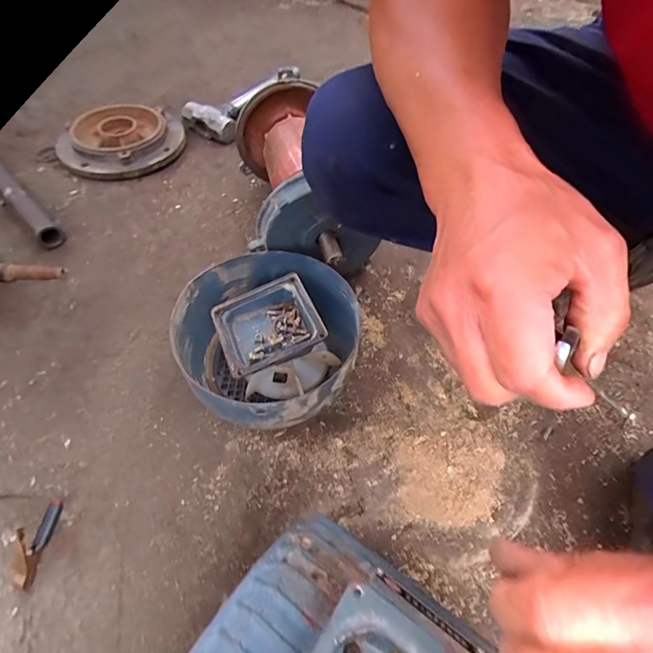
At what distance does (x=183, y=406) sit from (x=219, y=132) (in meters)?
0.59

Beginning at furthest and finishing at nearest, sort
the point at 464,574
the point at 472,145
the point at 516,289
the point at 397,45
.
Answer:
the point at 464,574 → the point at 397,45 → the point at 472,145 → the point at 516,289

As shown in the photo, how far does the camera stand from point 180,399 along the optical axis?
524 mm

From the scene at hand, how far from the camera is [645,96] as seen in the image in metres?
0.26

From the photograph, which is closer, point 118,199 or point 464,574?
point 464,574

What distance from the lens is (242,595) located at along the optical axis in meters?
0.24

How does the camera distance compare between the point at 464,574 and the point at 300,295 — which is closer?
the point at 464,574

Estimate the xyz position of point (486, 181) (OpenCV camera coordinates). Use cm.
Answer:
(8.0, -7.2, 20.5)

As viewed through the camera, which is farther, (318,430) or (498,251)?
(318,430)

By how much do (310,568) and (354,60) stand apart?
1.14 metres

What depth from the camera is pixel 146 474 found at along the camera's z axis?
0.47 meters

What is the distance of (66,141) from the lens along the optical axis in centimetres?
81.4

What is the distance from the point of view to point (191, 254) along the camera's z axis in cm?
66.8

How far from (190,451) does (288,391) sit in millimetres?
135

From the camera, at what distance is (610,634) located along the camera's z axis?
143 millimetres

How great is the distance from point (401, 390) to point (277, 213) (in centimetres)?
27.8

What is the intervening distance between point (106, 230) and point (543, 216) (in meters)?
0.72

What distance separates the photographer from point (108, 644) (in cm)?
37.8

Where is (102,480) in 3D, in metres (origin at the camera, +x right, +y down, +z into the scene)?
(-0.253, 0.174, 0.462)

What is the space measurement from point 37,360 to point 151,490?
0.25 m

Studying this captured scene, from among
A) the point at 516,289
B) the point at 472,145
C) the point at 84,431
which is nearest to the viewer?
the point at 516,289

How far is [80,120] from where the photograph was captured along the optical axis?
77.2 centimetres

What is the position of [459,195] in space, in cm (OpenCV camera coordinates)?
(7.2, -7.1, 22.0)
